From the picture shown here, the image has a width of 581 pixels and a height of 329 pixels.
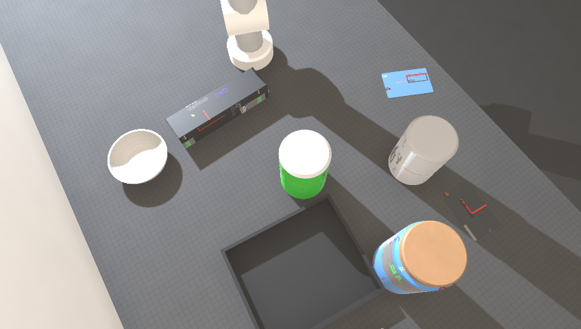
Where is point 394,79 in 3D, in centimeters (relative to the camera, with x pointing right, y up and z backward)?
(19.4, 15.9, -67.1)

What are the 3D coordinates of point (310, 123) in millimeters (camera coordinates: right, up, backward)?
(35, 72, -638)

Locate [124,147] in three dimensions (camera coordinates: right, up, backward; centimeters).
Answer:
(-28.1, 3.0, -60.8)

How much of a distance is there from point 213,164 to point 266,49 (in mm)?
231

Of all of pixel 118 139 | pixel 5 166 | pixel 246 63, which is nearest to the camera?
pixel 5 166

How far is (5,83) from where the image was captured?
2.021 feet

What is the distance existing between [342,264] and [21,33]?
2.484ft

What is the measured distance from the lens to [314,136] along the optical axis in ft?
1.665

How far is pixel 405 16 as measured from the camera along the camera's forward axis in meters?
1.710

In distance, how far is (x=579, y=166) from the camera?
1428 millimetres

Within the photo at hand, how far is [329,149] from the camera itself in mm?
502

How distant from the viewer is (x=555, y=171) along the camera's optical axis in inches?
55.94

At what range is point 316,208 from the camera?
0.579 metres

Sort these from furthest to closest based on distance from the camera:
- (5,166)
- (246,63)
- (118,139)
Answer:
(246,63) > (118,139) > (5,166)

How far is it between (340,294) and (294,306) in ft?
0.229

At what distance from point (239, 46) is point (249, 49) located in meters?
0.019

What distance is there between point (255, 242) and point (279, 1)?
0.493 meters

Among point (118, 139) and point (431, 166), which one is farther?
point (118, 139)

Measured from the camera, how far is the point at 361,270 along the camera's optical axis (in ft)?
1.784

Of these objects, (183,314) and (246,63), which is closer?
(183,314)

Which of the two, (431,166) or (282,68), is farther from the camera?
(282,68)

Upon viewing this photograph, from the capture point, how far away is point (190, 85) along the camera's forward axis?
2.193 feet

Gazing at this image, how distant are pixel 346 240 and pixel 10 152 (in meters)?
0.498
